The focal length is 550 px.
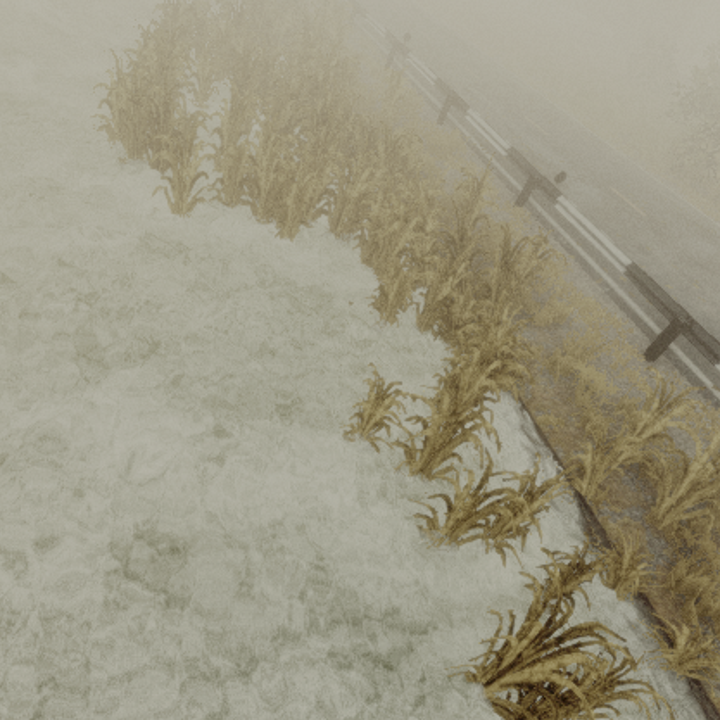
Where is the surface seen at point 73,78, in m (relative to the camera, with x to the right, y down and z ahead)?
(-6.66, -6.54, 12.22)

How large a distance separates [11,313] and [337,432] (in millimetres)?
4443

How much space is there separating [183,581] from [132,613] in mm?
520

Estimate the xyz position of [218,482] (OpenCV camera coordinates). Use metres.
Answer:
(-1.58, 1.34, 6.06)

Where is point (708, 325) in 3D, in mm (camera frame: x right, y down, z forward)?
(6736, -703, 11155)

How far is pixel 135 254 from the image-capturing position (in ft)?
27.6

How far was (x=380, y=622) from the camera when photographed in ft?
18.2

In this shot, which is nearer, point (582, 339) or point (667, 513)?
point (667, 513)

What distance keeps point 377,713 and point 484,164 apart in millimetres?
13364

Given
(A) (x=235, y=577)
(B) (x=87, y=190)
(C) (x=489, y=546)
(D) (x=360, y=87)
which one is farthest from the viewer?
(D) (x=360, y=87)

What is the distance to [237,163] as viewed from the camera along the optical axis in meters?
9.31

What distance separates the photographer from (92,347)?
6823mm

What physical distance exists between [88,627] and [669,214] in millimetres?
16802

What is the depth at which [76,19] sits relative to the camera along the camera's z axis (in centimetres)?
1500

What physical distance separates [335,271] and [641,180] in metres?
13.0

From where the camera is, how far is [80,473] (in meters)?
5.60

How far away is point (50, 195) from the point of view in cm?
878

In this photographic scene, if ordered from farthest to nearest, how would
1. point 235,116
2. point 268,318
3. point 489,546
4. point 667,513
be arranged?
point 235,116 → point 268,318 → point 667,513 → point 489,546

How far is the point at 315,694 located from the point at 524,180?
515 inches

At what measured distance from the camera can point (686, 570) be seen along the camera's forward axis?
6.15m

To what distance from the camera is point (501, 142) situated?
556 inches

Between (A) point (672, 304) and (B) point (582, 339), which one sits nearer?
(B) point (582, 339)

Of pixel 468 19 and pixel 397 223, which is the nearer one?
pixel 397 223
